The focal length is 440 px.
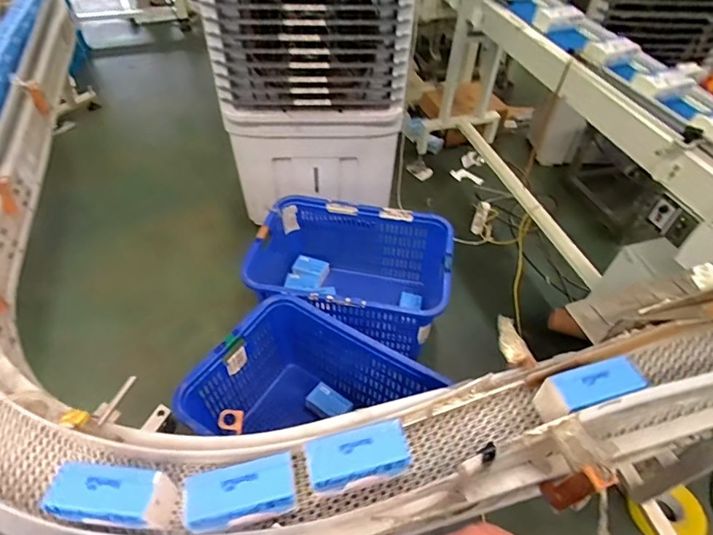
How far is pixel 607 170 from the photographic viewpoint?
2391 mm

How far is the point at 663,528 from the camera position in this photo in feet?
3.737

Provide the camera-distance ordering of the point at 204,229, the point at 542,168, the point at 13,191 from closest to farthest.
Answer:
the point at 13,191 → the point at 204,229 → the point at 542,168

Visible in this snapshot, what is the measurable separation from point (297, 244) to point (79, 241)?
121.3 cm

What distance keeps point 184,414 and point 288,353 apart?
44.6cm

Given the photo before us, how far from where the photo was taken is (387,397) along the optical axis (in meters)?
1.416

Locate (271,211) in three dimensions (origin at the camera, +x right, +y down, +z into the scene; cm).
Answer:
(-32.3, -21.5, 168.6)

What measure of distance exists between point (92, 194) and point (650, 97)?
252.2 centimetres

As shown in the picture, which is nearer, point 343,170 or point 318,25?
point 318,25

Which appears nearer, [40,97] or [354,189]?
[40,97]

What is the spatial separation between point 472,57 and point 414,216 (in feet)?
4.360

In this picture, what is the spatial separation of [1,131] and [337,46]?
99.8 centimetres

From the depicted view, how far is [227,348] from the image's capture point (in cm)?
132.7

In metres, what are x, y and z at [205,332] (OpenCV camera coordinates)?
(-0.540, 0.230, 1.582)

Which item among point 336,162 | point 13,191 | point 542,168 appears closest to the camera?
point 13,191

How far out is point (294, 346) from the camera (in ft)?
4.990

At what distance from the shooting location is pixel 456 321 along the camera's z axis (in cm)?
178.1

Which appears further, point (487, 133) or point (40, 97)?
point (487, 133)

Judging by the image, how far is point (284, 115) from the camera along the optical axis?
1.609 meters

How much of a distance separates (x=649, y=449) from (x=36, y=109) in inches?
70.88

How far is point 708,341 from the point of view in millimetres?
816

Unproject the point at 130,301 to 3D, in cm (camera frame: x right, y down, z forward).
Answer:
(-106.8, 16.0, 209.2)

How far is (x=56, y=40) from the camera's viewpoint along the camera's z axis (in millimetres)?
1626
